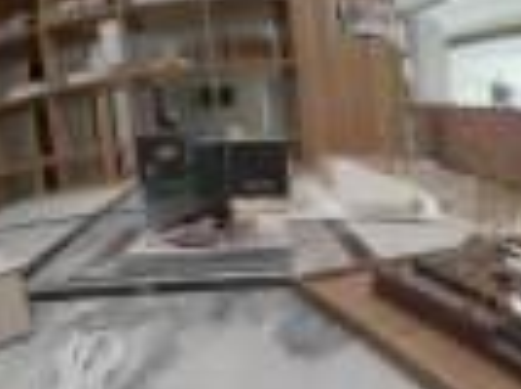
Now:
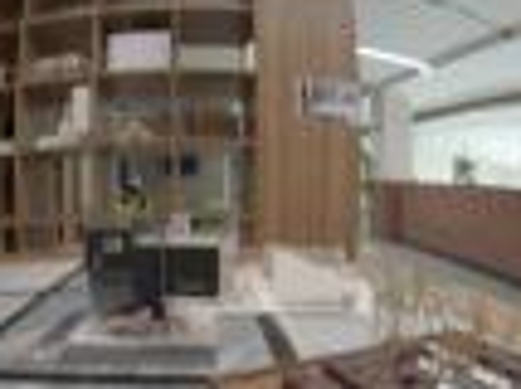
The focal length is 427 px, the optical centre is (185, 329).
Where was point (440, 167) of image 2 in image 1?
[478, 92]
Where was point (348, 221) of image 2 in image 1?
[396, 138]
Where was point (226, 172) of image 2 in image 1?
[264, 99]
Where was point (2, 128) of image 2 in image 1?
[30, 72]
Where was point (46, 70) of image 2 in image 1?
[69, 9]
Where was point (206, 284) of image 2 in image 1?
[275, 182]
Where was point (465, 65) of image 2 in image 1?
out of view
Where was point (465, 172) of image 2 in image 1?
[502, 98]
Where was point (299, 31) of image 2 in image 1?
out of view
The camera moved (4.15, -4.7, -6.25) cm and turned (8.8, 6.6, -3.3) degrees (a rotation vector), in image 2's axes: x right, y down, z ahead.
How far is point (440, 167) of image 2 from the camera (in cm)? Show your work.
Match in image 1: (478, 92)
Lens distortion: too large to triangulate
Depth ≈ 599.7 cm
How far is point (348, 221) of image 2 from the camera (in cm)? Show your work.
Match in image 1: (396, 138)
Lens distortion: too large to triangulate
Depth ≈ 271.6 cm
